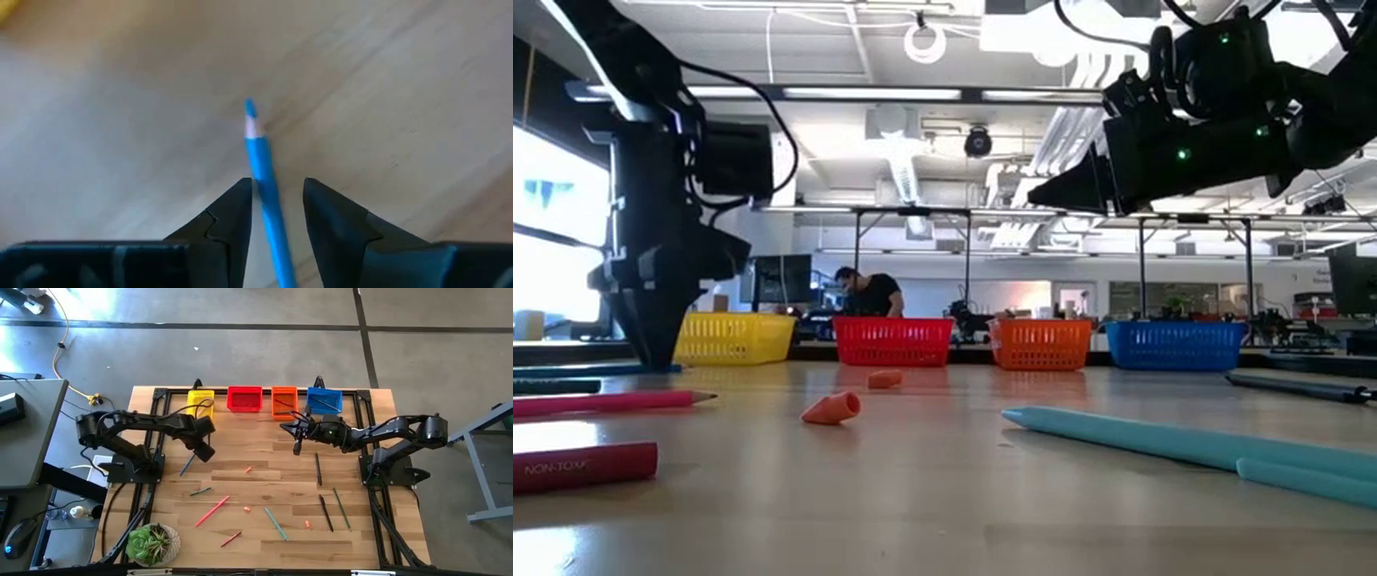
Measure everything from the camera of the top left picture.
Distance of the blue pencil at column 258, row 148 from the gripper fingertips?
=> roughly 22 mm
